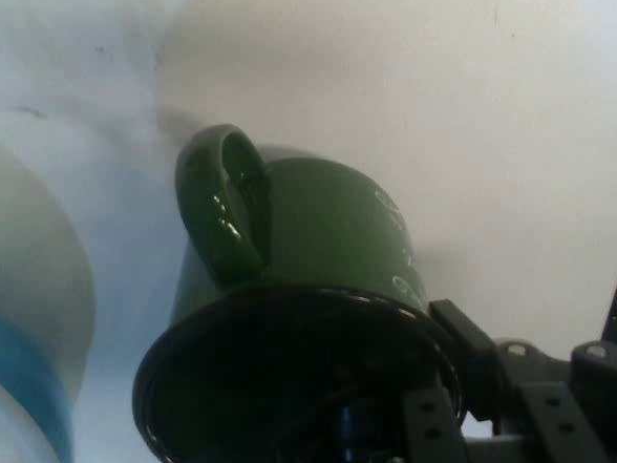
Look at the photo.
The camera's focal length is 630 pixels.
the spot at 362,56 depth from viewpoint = 23 centimeters.
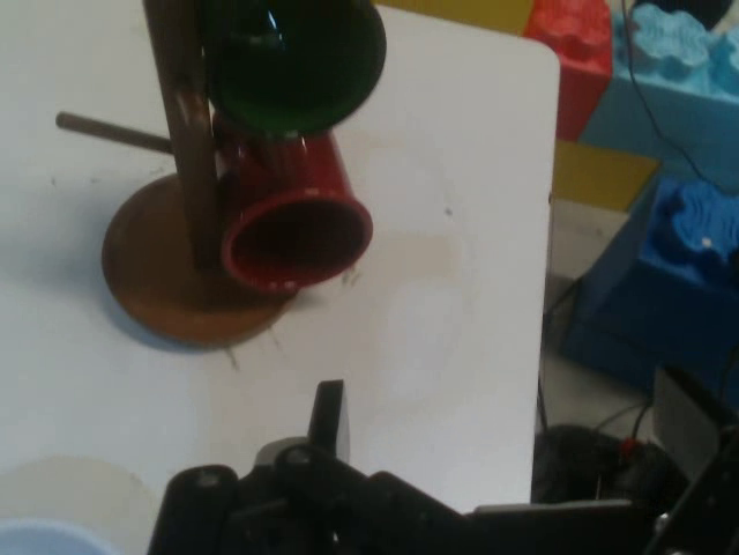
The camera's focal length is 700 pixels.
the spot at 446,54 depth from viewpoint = 68 centimeters.
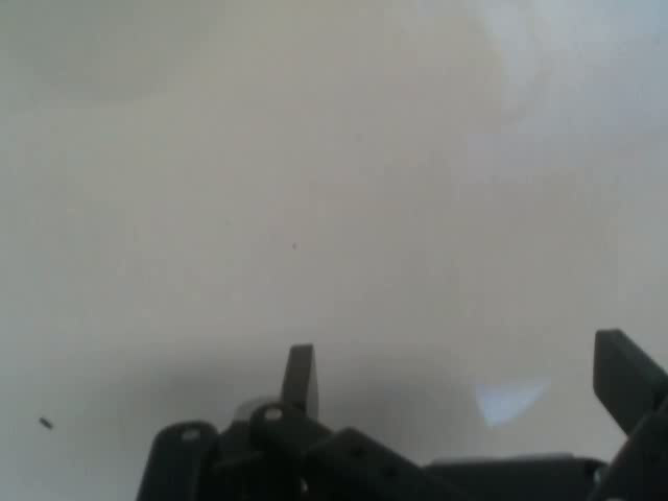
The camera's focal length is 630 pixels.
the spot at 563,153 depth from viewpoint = 31 centimeters.
